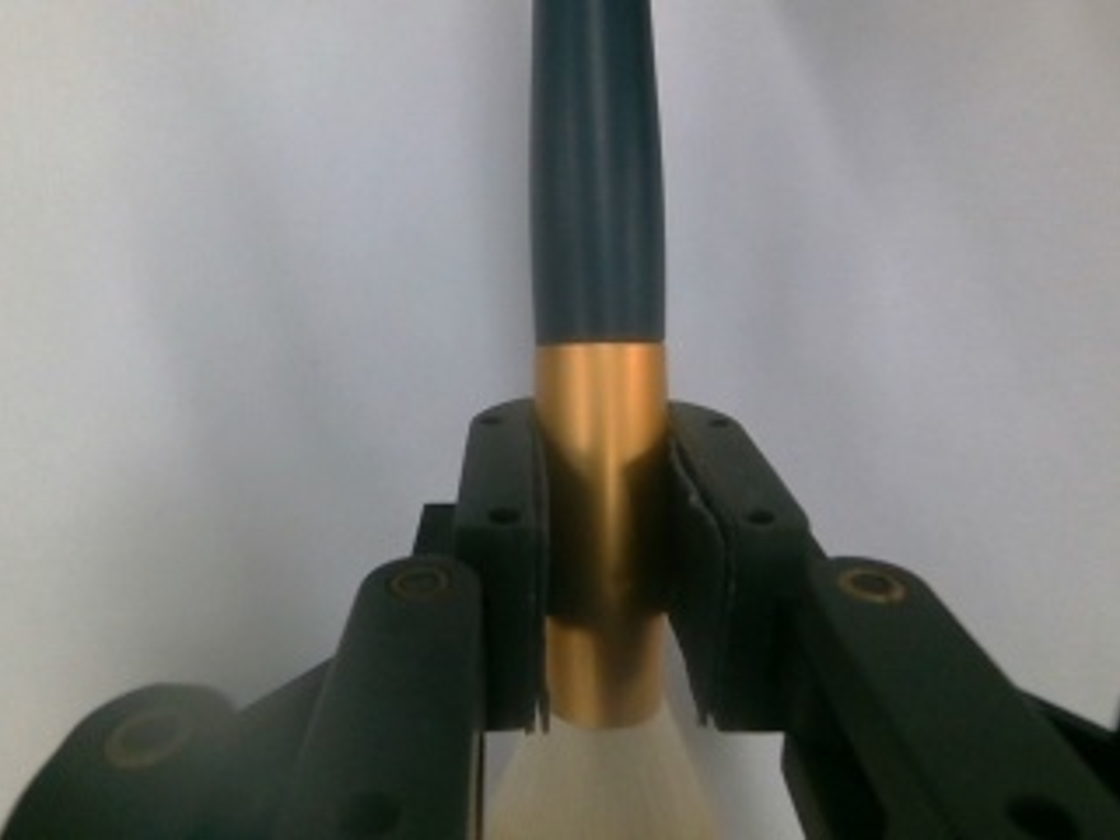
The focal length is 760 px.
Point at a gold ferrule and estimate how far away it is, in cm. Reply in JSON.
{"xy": [600, 379], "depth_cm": 8.4}
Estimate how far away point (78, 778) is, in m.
0.051
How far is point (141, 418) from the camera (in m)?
0.150
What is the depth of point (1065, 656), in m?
0.134
